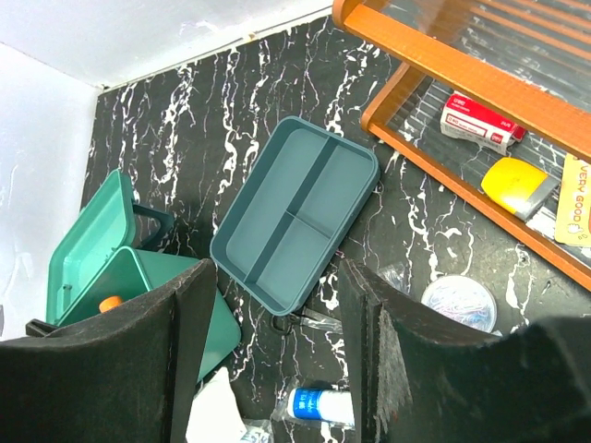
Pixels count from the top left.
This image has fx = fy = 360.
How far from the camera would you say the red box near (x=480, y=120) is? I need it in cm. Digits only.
33.3
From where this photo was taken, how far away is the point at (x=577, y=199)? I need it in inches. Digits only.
11.9
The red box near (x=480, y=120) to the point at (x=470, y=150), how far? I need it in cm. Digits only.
4.2
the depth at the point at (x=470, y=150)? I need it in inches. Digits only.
14.5
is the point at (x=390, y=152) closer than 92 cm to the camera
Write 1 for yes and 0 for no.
1
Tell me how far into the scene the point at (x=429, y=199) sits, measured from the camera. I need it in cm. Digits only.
38.3
